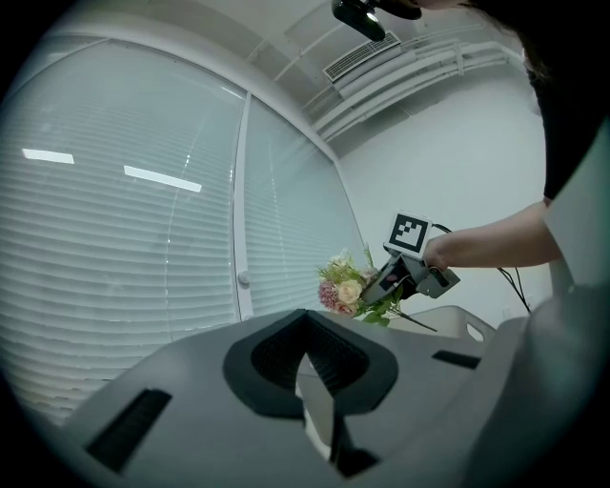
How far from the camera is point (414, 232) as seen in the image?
19.5cm

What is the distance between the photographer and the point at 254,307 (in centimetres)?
33.5

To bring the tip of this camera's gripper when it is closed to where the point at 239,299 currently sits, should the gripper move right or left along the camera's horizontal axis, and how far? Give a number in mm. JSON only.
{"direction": "left", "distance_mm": 161}

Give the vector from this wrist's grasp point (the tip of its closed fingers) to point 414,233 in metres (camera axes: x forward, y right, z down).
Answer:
(0.084, 0.163, -0.068)

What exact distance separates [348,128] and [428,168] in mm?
1023

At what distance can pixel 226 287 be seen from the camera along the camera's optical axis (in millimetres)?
306

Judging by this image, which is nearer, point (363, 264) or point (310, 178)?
point (310, 178)

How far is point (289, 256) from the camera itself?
0.493m

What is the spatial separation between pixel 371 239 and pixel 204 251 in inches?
45.11

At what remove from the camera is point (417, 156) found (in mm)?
1013

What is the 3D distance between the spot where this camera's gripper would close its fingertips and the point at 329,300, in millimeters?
150

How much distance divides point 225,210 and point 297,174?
498mm

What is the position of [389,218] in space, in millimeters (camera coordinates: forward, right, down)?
(1084, 697, -197)

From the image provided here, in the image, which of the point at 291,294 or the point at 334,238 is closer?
the point at 291,294

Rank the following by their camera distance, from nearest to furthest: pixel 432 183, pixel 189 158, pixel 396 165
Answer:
1. pixel 189 158
2. pixel 432 183
3. pixel 396 165

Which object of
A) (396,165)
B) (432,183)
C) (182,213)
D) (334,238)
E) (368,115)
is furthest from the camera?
(368,115)

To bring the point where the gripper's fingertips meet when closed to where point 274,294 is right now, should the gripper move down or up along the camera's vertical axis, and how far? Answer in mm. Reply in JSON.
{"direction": "down", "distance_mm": 99}

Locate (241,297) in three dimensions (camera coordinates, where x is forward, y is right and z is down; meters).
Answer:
(0.312, -0.150, 0.132)

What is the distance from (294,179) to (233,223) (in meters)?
0.453

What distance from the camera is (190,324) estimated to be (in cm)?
21.9

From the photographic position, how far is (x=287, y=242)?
510mm

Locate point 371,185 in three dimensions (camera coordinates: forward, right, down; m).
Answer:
(1.247, 0.629, -0.544)

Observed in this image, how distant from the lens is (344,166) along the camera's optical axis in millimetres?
1498

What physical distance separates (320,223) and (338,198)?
1.524ft

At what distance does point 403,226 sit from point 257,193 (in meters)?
0.450

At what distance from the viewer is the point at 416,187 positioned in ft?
3.242
